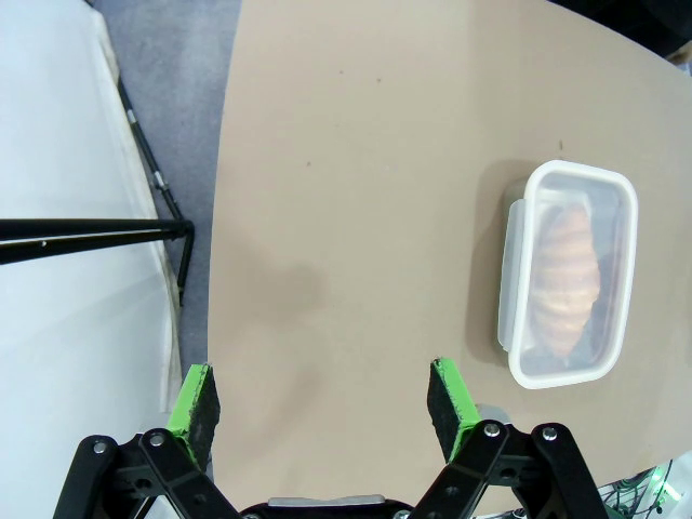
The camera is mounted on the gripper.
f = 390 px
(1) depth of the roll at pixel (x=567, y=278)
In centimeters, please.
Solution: 35.3
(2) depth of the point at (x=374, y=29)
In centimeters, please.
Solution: 30.9
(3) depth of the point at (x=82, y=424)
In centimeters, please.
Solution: 61.7
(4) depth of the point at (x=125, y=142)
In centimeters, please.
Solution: 104.4
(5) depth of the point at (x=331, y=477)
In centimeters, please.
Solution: 35.7
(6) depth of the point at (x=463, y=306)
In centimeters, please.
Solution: 34.7
